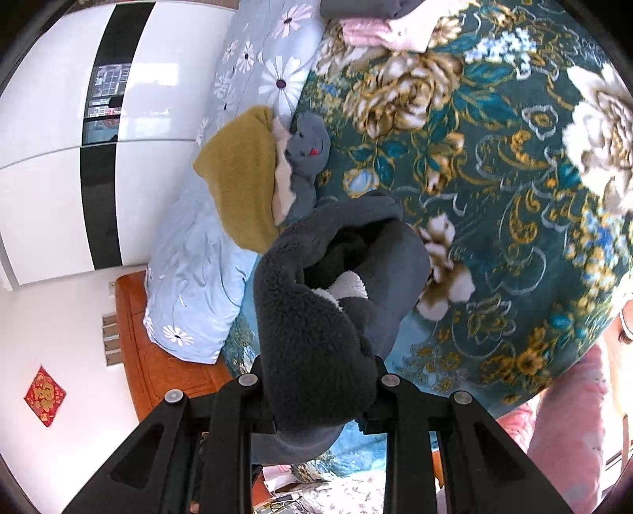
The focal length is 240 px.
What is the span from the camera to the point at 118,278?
160.0 cm

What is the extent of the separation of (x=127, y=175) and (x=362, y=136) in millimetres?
1787

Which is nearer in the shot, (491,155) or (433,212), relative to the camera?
(491,155)

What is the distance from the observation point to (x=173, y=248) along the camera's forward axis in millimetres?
1178

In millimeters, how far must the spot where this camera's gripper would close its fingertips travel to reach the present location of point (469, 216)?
293

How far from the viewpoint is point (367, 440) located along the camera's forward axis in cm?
54.7

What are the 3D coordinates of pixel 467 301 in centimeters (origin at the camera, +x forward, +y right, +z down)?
(30.6, 22.7, 5.1)

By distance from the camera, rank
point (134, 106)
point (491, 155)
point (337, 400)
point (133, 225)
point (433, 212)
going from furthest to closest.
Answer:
point (133, 225) → point (134, 106) → point (433, 212) → point (491, 155) → point (337, 400)

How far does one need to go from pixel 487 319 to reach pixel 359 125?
1.334ft

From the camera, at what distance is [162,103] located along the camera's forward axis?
1.119 m

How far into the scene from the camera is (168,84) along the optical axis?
3.401 feet

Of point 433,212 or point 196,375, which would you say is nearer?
point 433,212

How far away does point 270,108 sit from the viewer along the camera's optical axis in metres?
0.528

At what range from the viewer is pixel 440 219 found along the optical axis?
1.066ft

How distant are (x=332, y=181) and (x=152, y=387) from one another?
141.2 cm

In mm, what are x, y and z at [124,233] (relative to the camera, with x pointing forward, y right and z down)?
(1590, -1608, -295)

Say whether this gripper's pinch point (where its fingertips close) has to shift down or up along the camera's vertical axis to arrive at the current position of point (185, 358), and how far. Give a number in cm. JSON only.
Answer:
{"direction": "down", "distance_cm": 50.8}

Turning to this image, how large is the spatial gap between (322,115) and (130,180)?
1.689 meters

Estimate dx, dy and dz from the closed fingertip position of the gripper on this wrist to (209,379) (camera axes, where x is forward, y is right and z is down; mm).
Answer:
(1094, -609, 620)

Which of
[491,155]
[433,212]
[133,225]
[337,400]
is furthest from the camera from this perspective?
[133,225]

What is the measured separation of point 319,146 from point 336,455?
934 millimetres

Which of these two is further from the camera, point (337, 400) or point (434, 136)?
point (434, 136)

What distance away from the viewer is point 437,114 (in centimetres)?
28.5

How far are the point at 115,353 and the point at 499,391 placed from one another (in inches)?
77.98

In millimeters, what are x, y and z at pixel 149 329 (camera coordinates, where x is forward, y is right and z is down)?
(1189, -988, 375)

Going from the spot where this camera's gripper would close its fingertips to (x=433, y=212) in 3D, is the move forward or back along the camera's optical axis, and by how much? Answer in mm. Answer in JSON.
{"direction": "forward", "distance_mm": 205}

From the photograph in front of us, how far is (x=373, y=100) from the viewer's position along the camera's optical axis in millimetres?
366
